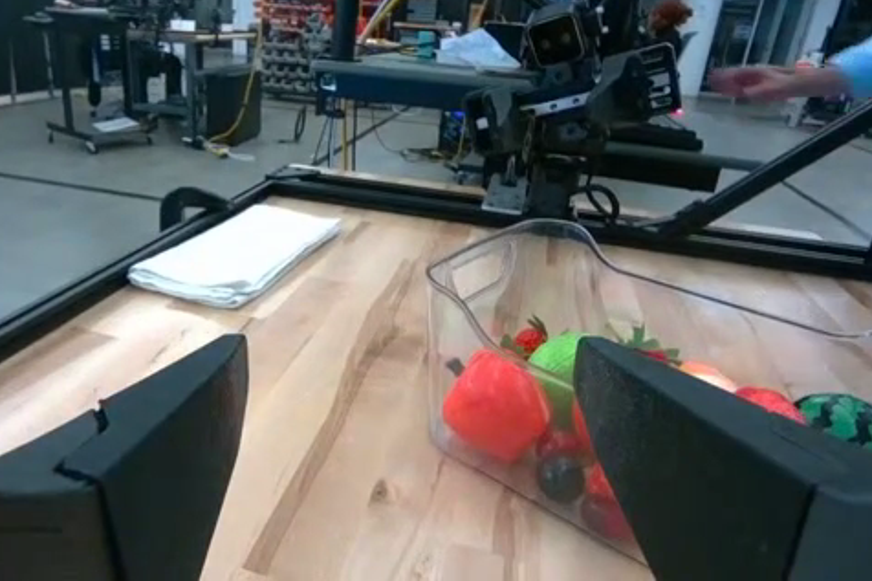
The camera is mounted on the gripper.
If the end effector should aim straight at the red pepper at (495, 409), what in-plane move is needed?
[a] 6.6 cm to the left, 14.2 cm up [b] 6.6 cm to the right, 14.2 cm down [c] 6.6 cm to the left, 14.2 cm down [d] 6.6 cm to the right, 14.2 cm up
b
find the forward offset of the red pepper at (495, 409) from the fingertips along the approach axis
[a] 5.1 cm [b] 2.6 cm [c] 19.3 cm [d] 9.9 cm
c
